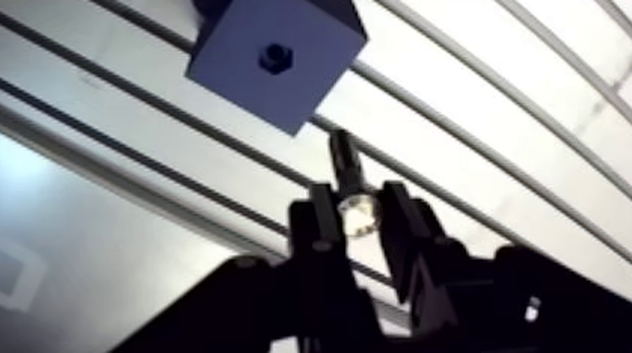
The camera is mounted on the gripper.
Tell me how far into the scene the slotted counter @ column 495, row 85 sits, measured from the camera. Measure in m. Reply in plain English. The slotted counter @ column 495, row 85 sits 0.415 m from the camera.
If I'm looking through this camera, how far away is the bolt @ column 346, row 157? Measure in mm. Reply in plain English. The bolt @ column 346, row 157 appears at a camera distance of 193 mm.
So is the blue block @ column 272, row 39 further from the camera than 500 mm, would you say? no
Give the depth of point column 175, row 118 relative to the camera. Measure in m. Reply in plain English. Point column 175, row 118 has a depth from the camera of 0.409 m.
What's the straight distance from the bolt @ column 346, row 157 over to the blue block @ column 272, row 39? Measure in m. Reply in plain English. From the bolt @ column 346, row 157 to the blue block @ column 272, row 39 it is 0.135 m.
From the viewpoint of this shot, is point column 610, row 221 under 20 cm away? no
